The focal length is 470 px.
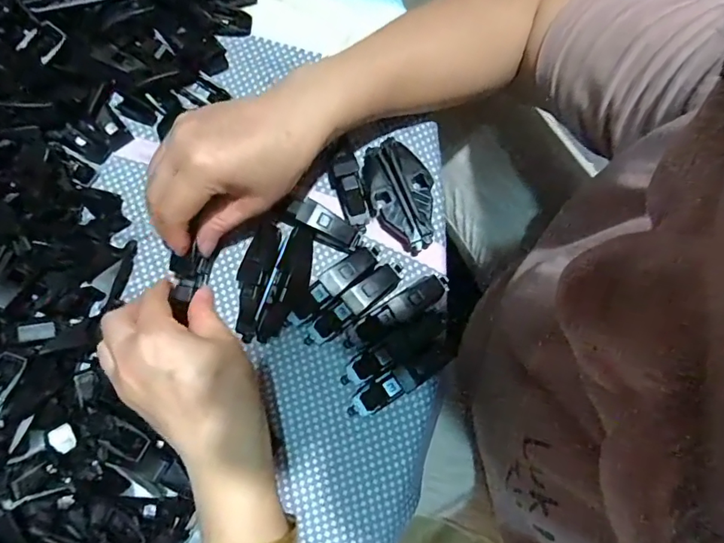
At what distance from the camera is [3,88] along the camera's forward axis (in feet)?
1.046

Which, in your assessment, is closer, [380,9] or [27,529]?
[27,529]

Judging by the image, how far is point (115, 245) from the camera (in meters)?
0.332

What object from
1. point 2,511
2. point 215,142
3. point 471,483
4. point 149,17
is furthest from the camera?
point 471,483

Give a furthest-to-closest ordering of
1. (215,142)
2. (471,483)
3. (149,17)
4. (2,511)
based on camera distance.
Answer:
(471,483) → (149,17) → (2,511) → (215,142)

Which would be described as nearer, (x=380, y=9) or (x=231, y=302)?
(x=231, y=302)

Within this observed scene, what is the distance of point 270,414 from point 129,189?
0.629ft

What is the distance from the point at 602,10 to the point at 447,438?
1.184 feet

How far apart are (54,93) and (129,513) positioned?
28.9cm

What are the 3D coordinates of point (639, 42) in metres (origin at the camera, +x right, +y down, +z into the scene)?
(0.159, -0.131, 0.270)

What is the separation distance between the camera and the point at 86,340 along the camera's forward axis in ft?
1.043

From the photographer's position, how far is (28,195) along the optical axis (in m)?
0.315

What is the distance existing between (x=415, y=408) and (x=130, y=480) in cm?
18.8

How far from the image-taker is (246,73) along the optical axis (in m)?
0.362

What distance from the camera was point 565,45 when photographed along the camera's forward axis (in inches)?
12.12

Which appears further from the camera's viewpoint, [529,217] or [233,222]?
[529,217]

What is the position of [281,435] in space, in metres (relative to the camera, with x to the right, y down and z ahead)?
(-0.054, 0.110, 0.316)

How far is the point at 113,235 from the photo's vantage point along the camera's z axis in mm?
334

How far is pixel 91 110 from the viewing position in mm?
344

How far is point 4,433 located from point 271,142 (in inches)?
9.67

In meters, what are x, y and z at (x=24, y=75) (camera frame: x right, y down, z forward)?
(-0.231, -0.135, 0.323)

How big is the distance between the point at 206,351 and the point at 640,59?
11.88 inches

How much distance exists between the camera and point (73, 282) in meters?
0.318
